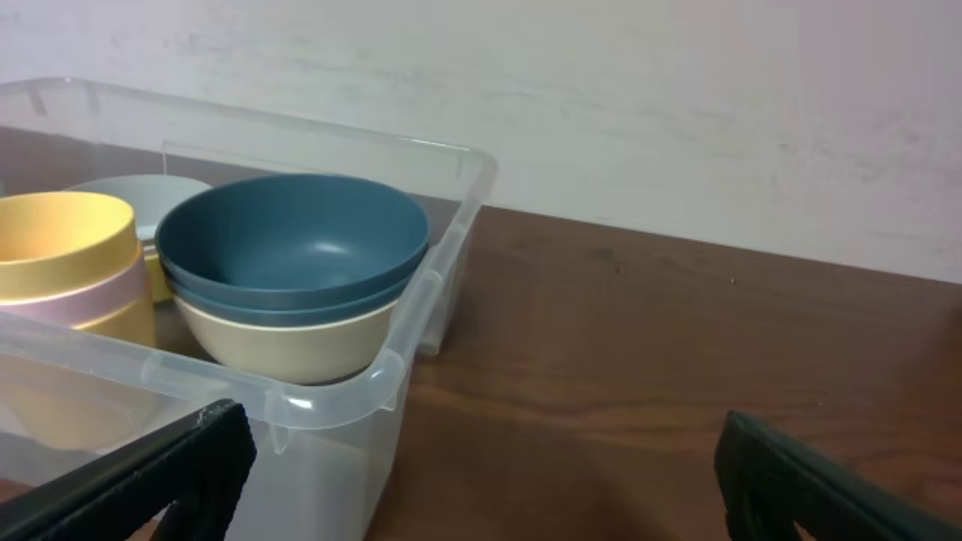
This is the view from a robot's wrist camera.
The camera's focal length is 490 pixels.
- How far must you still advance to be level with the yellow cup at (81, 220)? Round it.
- 16 cm
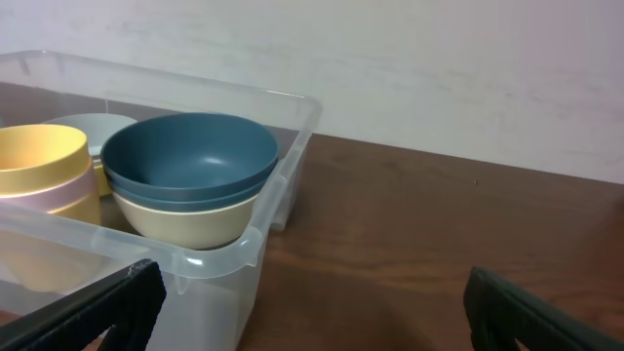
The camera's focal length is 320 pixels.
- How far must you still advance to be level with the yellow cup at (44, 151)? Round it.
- 15 cm
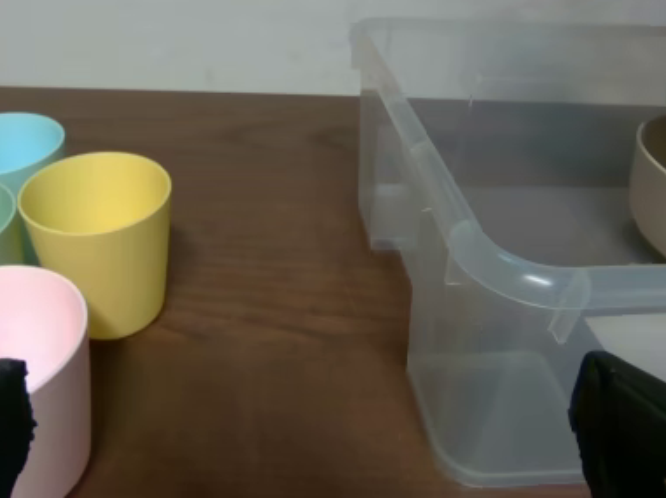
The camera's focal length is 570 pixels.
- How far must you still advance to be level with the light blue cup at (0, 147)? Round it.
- 26 cm
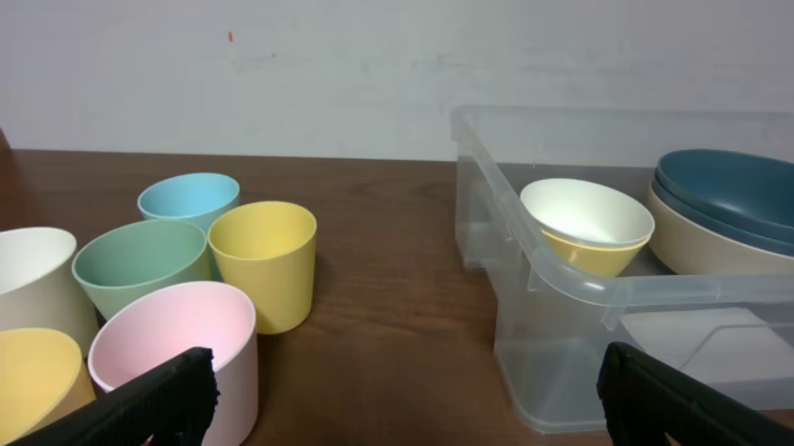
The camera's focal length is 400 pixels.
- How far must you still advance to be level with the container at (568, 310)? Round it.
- 8 cm
